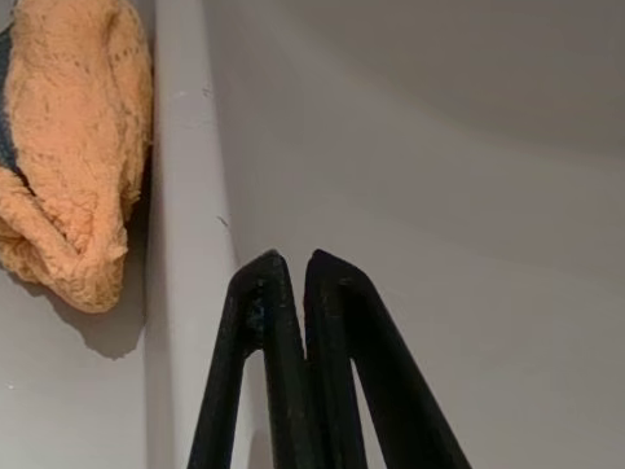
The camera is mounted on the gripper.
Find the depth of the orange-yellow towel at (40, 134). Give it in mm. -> 218 millimeters
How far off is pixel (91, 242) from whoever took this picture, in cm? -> 21.2 centimeters
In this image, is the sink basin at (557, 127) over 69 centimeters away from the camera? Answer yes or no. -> No
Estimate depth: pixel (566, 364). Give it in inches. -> 11.7 inches
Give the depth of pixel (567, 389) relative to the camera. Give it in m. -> 0.289 meters
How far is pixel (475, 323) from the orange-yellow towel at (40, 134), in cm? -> 16.8 centimeters
